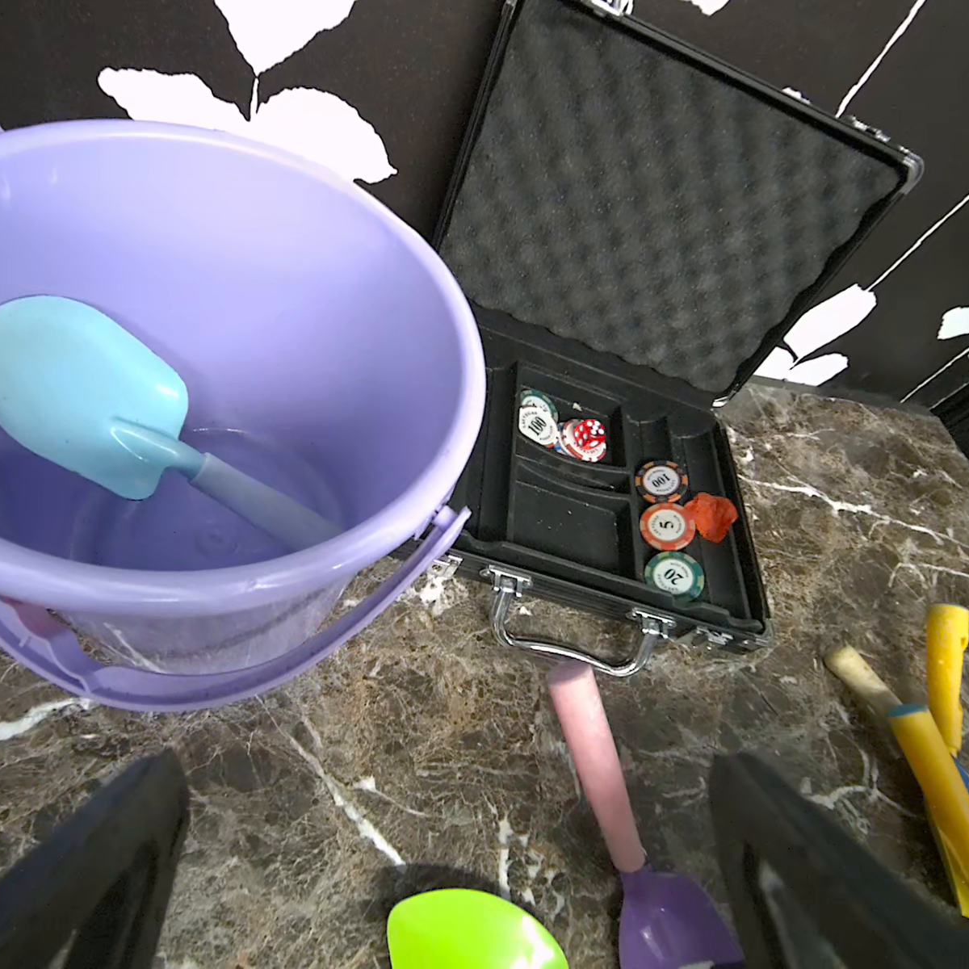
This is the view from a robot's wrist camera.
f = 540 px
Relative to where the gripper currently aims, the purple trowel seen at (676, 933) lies 121 mm right and 242 mm down.
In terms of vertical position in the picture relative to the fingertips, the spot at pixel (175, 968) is further down.
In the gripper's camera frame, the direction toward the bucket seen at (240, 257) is up.
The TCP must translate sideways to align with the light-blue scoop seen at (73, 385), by 158 mm left.
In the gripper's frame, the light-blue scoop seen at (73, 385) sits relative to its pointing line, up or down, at 14 mm up.
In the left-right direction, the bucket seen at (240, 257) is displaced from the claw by 103 mm left.
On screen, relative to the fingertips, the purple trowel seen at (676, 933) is lower.
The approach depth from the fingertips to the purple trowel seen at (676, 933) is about 88 mm.
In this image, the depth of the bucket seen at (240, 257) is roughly 276 mm.
